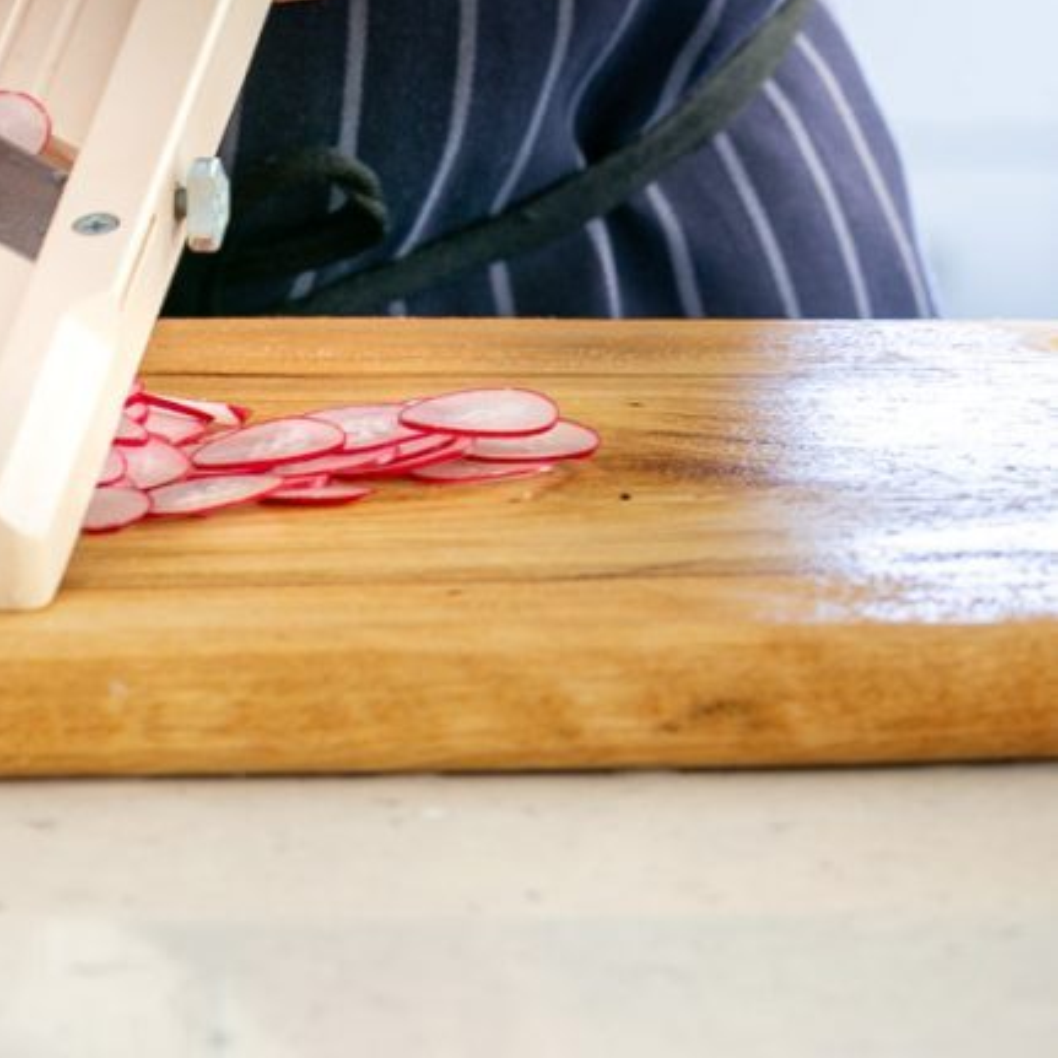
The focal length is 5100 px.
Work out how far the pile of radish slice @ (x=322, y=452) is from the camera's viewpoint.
40.4 inches
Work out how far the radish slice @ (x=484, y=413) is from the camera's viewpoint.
40.8 inches
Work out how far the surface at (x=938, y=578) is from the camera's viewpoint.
38.3 inches
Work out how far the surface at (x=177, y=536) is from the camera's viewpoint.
39.2 inches
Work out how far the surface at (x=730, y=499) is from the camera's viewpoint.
39.8 inches
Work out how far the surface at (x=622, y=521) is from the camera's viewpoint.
39.4 inches
